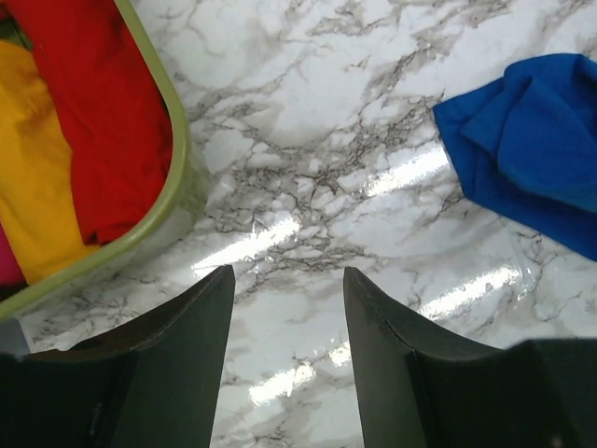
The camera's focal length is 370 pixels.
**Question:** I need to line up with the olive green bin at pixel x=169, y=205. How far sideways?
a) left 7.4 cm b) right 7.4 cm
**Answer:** a

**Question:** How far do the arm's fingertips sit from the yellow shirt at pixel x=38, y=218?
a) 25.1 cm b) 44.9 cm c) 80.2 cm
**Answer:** a

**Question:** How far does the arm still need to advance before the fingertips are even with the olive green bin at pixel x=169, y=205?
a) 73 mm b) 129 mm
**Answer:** a

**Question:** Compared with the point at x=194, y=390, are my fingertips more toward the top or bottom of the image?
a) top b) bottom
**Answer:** a

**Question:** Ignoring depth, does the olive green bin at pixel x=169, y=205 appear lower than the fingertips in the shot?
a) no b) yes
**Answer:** a

